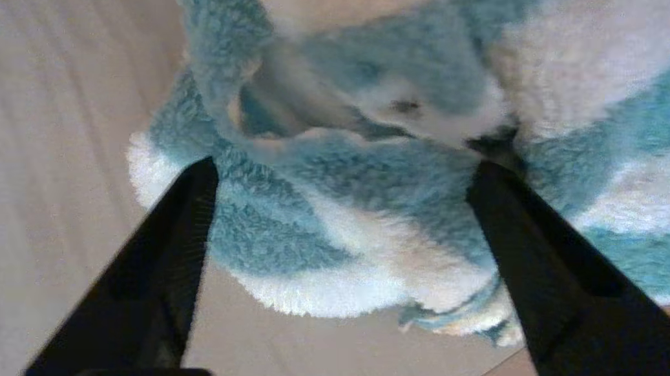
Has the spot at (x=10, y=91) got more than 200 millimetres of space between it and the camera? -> Nope
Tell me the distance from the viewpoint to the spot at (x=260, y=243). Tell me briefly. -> It's 152 millimetres away.
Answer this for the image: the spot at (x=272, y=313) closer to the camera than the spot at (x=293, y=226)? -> Nope
